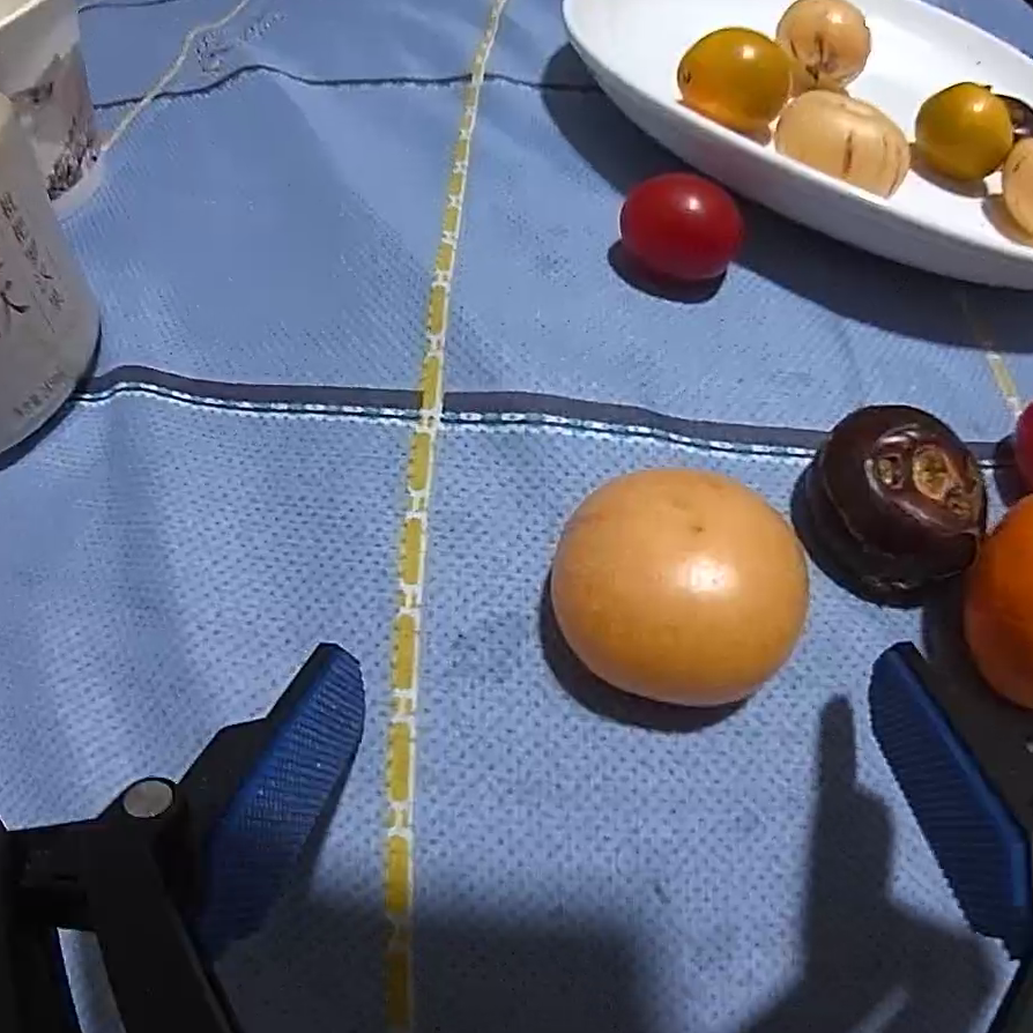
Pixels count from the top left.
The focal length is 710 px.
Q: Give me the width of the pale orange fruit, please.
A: The estimated width of the pale orange fruit is 4.4 cm.
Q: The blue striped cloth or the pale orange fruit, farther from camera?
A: Between the pale orange fruit and the blue striped cloth, the one that lies farther from the camera is the blue striped cloth.
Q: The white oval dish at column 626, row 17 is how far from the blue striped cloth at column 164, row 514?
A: The distance of the blue striped cloth from the white oval dish is about 25.1 cm.
